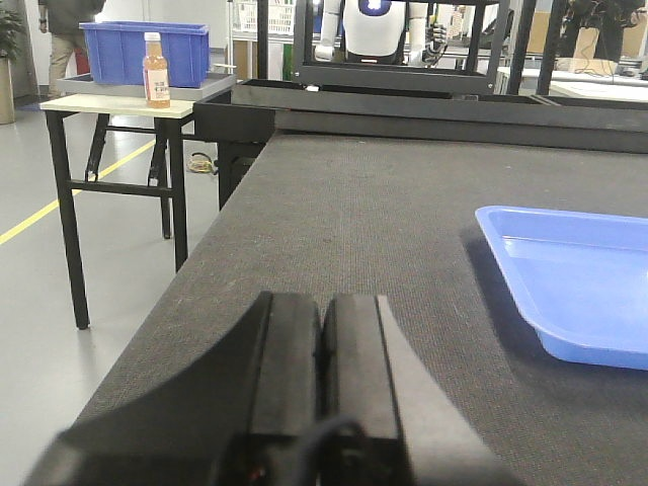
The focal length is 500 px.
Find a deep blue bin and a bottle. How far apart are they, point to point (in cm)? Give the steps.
Deep blue bin: at (143, 52), depth ≈ 127.1 cm
Bottle: at (155, 71), depth ≈ 117.9 cm
Offset across the image ≈ 9.6 cm
Depth offset = 127.1 - 117.9 = 9.2 cm
Total distance = √(offset across the image² + depth offset²) = √(9.6² + 9.2²) = 13.3 cm
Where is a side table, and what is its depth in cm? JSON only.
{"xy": [112, 106], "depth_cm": 120.4}
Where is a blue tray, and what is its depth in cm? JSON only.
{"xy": [582, 285], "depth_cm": 45.1}
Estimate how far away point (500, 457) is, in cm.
27.0
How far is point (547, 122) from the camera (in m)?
0.920
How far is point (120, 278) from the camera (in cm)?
217.0
